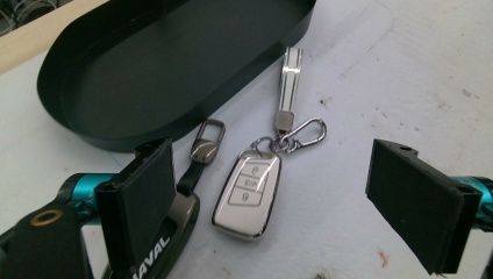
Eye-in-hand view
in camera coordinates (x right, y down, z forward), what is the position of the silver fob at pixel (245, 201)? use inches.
[0.0, 1.8, 7.2]

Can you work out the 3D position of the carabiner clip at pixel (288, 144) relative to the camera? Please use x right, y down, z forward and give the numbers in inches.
[1.4, 0.2, 8.6]

